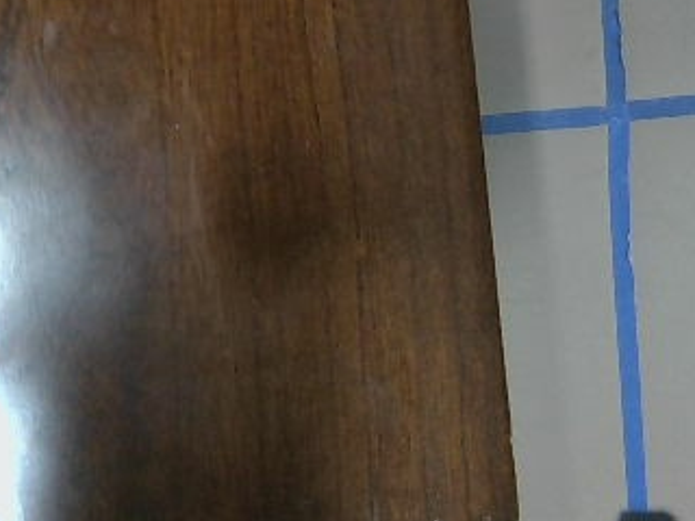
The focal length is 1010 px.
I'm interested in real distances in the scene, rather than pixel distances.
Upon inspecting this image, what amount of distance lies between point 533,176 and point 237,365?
0.266m

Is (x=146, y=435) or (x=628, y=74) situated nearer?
(x=146, y=435)

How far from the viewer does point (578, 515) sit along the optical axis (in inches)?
21.61

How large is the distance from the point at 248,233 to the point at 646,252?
0.992 ft

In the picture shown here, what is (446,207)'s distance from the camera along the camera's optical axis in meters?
0.292

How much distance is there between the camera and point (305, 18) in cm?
27.8

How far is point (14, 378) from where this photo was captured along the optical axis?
0.283m

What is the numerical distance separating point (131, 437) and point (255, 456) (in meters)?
0.036

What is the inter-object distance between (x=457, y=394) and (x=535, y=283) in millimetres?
234

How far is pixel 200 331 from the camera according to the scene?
0.289 meters

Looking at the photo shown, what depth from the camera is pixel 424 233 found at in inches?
11.53

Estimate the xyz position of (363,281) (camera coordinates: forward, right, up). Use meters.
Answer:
(0.293, 0.004, -0.006)

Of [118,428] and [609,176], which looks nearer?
[118,428]

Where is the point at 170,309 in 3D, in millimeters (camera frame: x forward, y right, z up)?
(287, -51, -14)

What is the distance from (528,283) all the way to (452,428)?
0.232 metres

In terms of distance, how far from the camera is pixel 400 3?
0.281m

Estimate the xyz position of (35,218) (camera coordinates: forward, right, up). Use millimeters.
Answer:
(277, -88, 12)

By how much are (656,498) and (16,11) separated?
424mm

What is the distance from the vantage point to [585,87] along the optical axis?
513 mm

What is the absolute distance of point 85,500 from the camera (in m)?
0.292

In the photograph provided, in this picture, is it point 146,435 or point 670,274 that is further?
point 670,274
